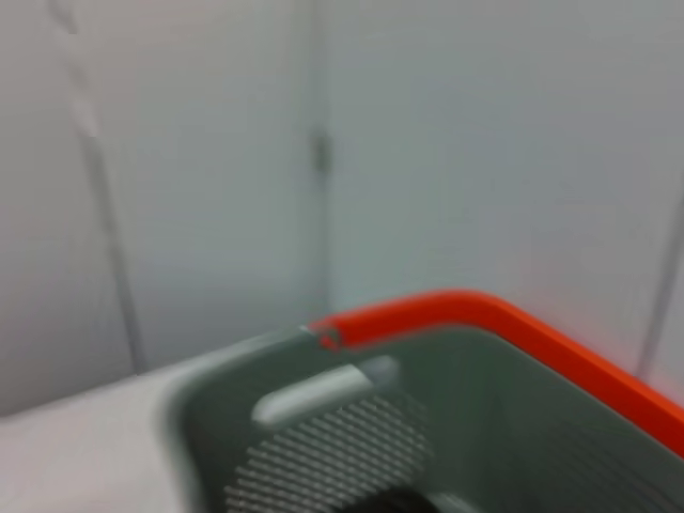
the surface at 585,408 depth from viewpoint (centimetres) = 41.8
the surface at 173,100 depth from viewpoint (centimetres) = 67.3
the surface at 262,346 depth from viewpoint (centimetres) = 40.5
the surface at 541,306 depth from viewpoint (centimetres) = 48.5
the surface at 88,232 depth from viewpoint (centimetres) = 69.9
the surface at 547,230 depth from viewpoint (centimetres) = 46.3
